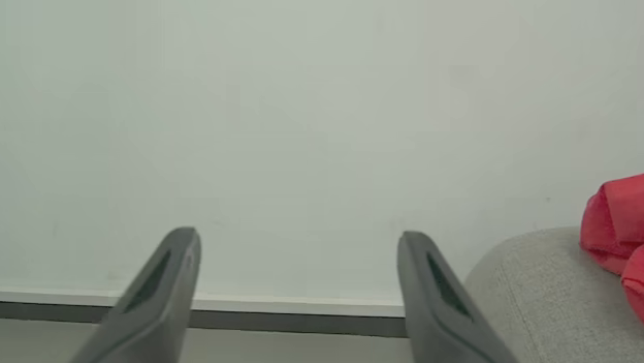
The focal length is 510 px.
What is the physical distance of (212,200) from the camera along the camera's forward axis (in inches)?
29.85

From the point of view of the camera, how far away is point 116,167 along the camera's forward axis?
29.56 inches

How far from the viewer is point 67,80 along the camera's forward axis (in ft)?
2.31

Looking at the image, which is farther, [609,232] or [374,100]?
[374,100]

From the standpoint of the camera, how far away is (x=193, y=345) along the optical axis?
0.81 metres

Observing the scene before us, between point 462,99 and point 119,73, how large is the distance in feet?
1.52

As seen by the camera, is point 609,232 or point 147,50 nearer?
point 609,232

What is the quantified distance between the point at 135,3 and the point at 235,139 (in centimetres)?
21.5

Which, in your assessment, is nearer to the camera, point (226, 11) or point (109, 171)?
point (226, 11)

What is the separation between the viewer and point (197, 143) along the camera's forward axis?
2.373 feet

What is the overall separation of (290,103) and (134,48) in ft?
0.72

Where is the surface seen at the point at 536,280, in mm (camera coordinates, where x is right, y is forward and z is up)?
(172, 406, -80)

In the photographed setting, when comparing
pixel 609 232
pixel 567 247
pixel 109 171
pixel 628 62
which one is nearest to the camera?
pixel 609 232

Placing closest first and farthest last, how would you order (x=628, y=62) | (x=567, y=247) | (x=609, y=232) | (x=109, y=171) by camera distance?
(x=609, y=232), (x=567, y=247), (x=628, y=62), (x=109, y=171)

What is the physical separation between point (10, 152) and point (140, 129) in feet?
0.73

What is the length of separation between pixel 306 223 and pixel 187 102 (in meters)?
0.24

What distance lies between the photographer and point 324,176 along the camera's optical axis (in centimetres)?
72.5

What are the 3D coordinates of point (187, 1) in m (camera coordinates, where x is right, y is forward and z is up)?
(-0.172, 0.649, 0.227)

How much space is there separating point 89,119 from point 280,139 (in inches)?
11.02

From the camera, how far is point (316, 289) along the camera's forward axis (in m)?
0.80

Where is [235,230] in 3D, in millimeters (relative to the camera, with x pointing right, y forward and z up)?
(-135, 775, -75)

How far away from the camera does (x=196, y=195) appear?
75.8 cm

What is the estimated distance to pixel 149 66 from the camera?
0.69 metres
